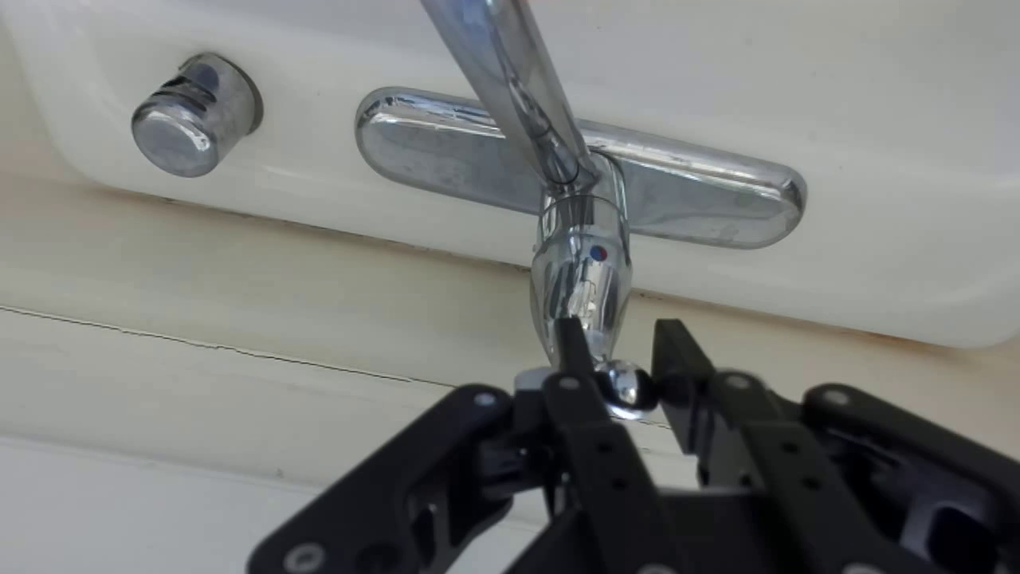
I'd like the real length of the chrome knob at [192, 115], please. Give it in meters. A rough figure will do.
Around 0.07 meters.
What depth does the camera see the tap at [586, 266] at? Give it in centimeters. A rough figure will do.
Around 25 centimeters.
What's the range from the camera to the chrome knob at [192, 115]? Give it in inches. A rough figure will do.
Around 11 inches.
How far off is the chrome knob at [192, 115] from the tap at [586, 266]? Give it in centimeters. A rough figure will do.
Around 20 centimeters.
